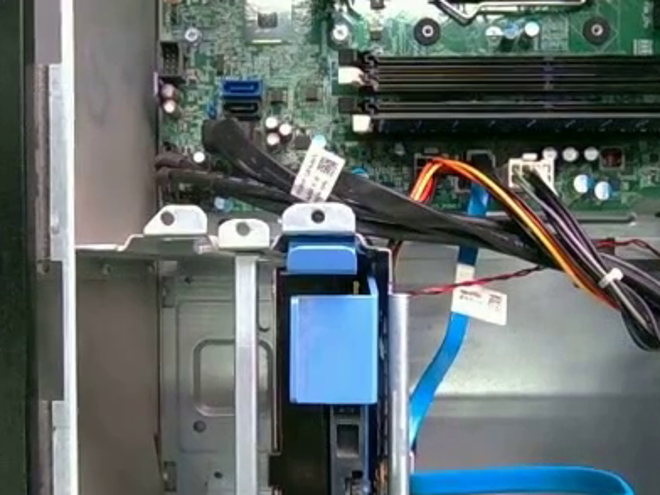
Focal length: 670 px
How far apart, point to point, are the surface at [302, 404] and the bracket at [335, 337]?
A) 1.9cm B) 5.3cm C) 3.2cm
A
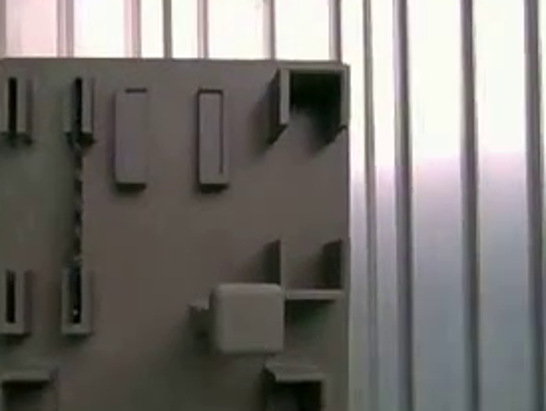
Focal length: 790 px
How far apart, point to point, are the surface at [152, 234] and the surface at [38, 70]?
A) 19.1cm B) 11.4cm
B
